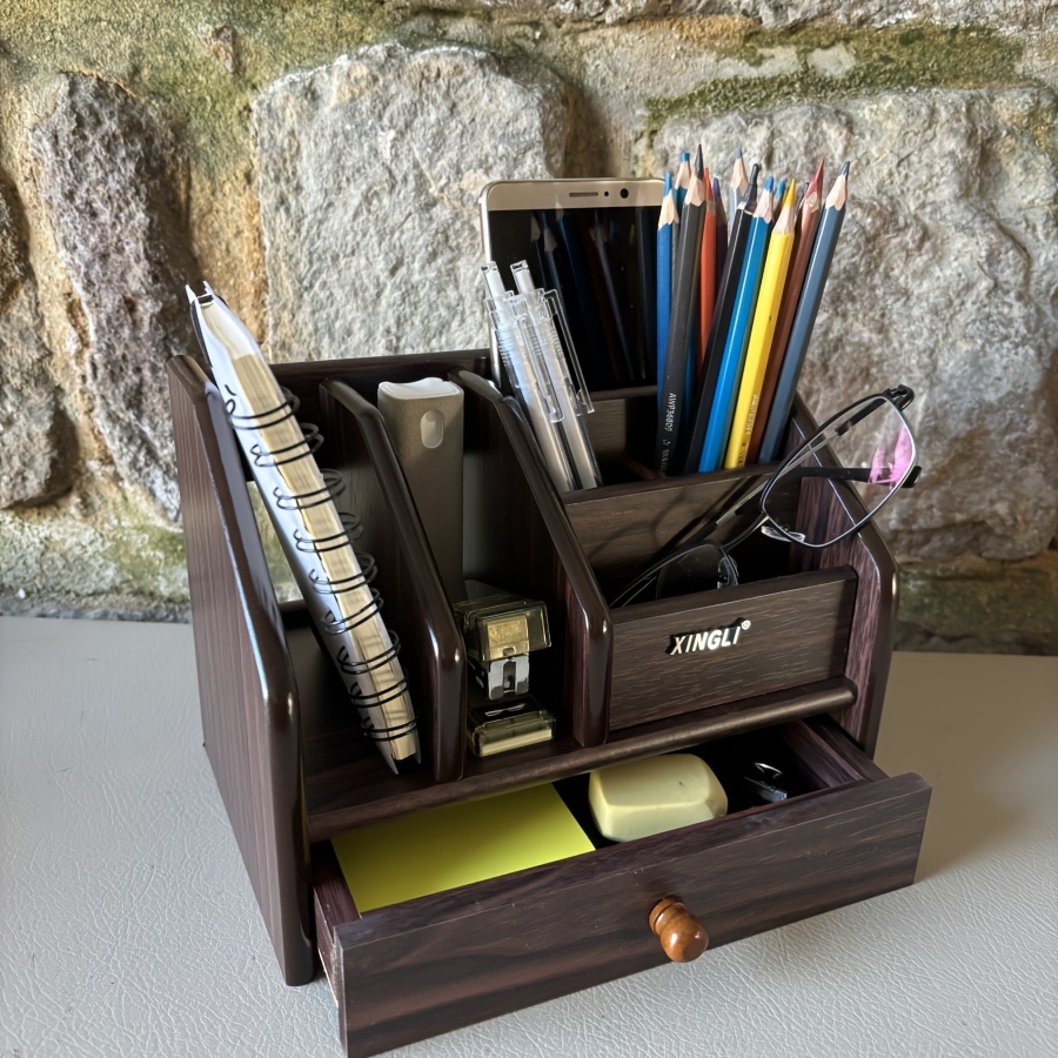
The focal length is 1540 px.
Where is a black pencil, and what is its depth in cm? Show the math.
Pixel: (681, 316)
Opposite edges: (662, 471), (700, 147)
Size in pixels = sqrt((700 - 662)**2 + (471 - 147)**2) = 326 px
Real size ~ 12.6 cm
Distance from the camera = focal length * real size / size in pixels = 1540 * 12.6 / 326 = 59.5 cm
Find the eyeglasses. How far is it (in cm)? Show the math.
Pixel: (798, 496)
Opposite edges: (610, 604), (909, 428)
Size in pixels = sqrt((909 - 610)**2 + (604 - 428)**2) = 347 px
Real size ~ 13.4 cm
Distance from the camera = focal length * real size / size in pixels = 1540 * 13.4 / 347 = 59.5 cm
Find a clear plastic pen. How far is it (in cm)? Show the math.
Pixel: (528, 374)
Opposite edges: (488, 263), (568, 491)
Size in pixels = sqrt((568 - 488)**2 + (491 - 263)**2) = 242 px
Real size ~ 9.2 cm
Distance from the camera = focal length * real size / size in pixels = 1540 * 9.2 / 242 = 58.5 cm
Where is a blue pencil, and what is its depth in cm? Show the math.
Pixel: (804, 315)
Opposite edges: (767, 461), (846, 162)
Size in pixels = sqrt((846 - 767)**2 + (461 - 162)**2) = 309 px
Real size ~ 11.8 cm
Distance from the camera = focal length * real size / size in pixels = 1540 * 11.8 / 309 = 58.8 cm
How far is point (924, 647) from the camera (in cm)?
77.2
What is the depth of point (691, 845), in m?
0.521
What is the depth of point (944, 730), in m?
0.673
